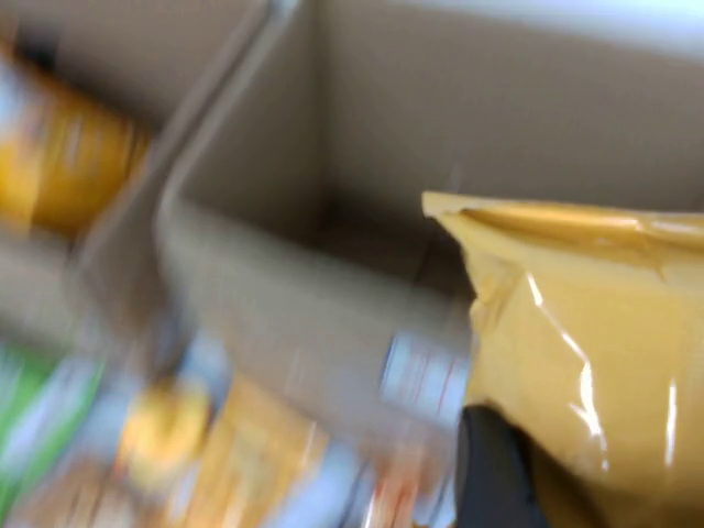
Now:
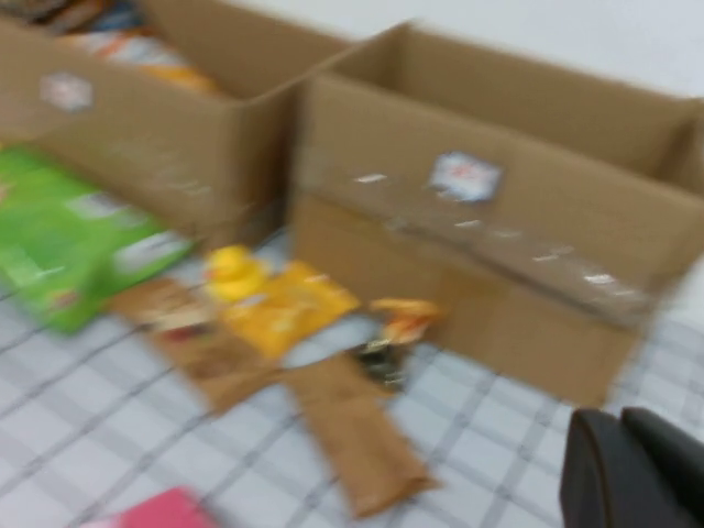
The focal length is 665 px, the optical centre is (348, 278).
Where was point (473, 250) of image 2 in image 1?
hidden
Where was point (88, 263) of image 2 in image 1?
out of view
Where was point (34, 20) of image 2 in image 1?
out of view
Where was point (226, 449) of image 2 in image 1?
out of view
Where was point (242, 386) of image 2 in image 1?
out of view
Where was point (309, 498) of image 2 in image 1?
out of view
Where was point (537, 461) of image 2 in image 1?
out of view
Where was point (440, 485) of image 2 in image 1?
out of view
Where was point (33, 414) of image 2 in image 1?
out of view
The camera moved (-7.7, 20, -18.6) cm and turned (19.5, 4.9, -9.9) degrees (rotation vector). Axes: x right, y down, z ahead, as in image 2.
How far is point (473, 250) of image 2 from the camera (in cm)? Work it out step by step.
Match in image 1: hidden, so can't triangulate
Depth ≈ 46.0 cm
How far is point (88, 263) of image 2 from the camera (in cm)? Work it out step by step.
Match in image 1: out of view, so can't triangulate
Depth ≈ 48.4 cm
